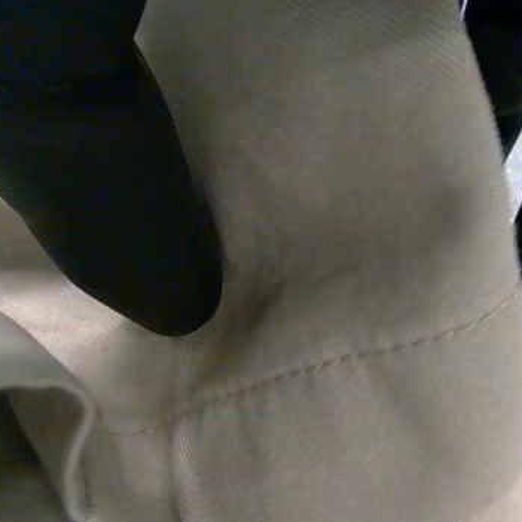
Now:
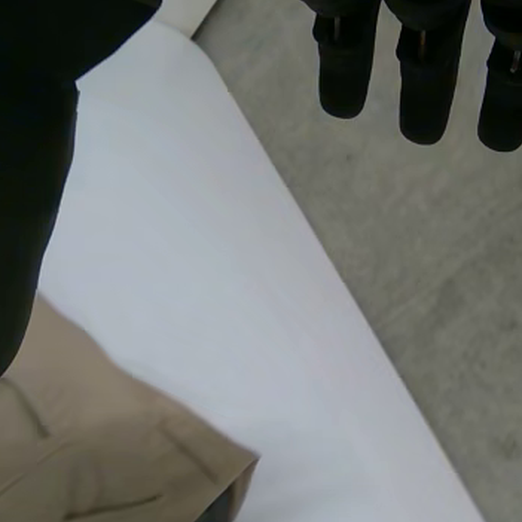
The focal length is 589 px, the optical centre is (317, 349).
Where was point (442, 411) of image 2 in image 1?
out of view
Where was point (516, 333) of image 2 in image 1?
out of view
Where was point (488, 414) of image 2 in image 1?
out of view
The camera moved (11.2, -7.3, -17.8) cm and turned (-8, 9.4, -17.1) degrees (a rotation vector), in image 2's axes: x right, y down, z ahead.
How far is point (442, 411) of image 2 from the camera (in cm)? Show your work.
Match in image 1: out of view, so can't triangulate
Estimated depth ≈ 71.1 cm
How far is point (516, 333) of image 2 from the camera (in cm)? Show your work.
Match in image 1: out of view, so can't triangulate
Estimated depth ≈ 65.4 cm
